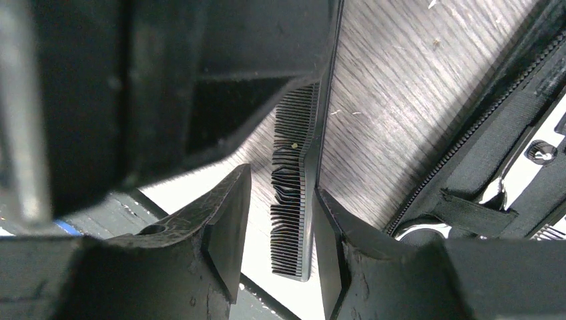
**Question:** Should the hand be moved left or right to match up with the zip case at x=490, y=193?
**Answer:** right

